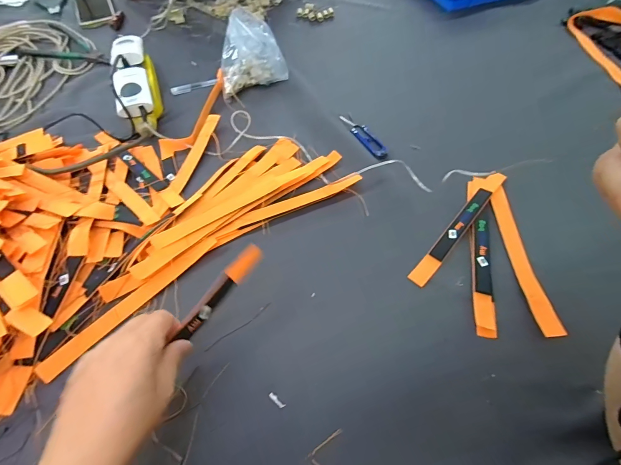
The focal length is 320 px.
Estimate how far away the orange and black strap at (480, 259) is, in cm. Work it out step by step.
Endpoints: (471, 181), (484, 338)
Actual span ≈ 19.9 cm
Span in the image = sqrt((484 - 471)^2 + (338 - 181)^2) = 158 px
Distance = focal length * actual span / span in the image = 320 * 19.9 / 158 = 40.3 cm
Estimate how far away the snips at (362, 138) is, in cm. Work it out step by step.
Endpoints: (341, 115), (384, 159)
Actual span ≈ 10.1 cm
Span in the image = sqrt((384 - 341)^2 + (159 - 115)^2) = 62 px
Distance = focal length * actual span / span in the image = 320 * 10.1 / 62 = 52.1 cm
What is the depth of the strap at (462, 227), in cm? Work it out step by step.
Endpoints: (498, 173), (414, 283)
Actual span ≈ 18.5 cm
Span in the image = sqrt((498 - 414)^2 + (283 - 173)^2) = 138 px
Distance = focal length * actual span / span in the image = 320 * 18.5 / 138 = 42.9 cm
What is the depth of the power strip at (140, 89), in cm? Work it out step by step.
Endpoints: (126, 35), (140, 133)
Actual span ≈ 17.3 cm
Span in the image = sqrt((140 - 126)^2 + (133 - 35)^2) = 99 px
Distance = focal length * actual span / span in the image = 320 * 17.3 / 99 = 55.9 cm
